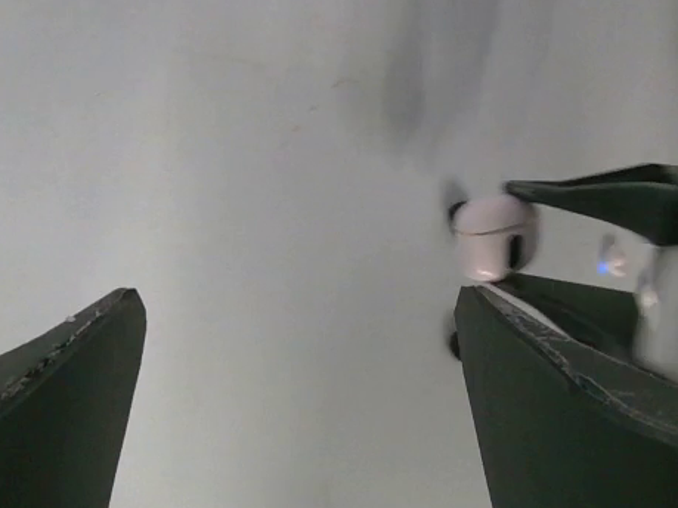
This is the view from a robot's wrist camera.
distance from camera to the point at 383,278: 0.392 meters
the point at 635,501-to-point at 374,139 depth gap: 0.295 meters
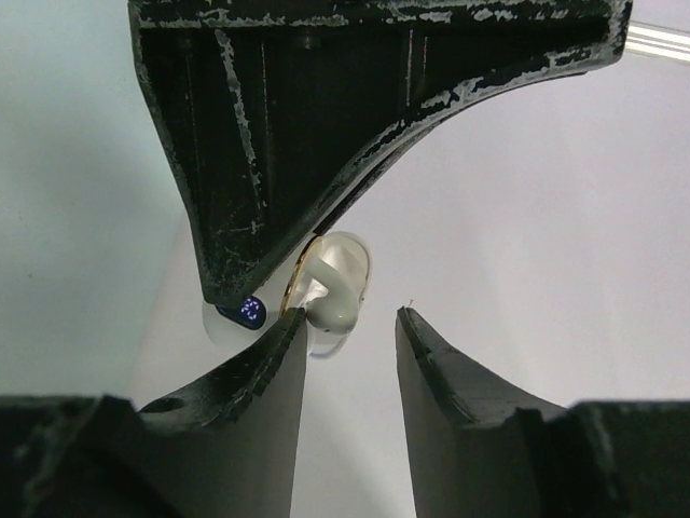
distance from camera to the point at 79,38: 0.404 meters
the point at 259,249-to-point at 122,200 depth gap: 0.398 meters
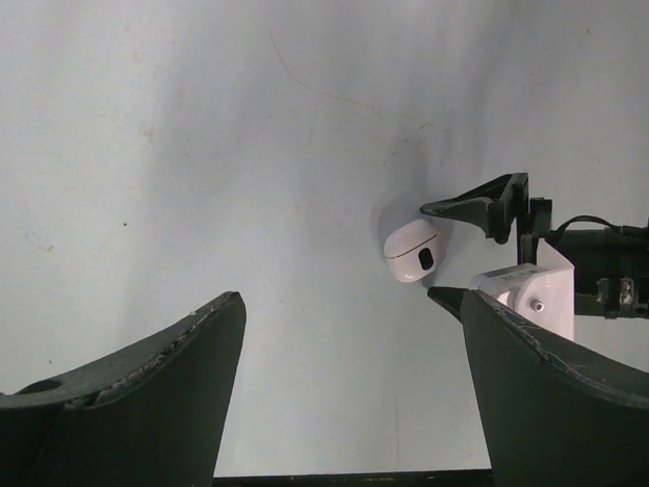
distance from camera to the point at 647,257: 0.243 meters
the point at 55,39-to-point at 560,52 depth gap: 0.139 meters
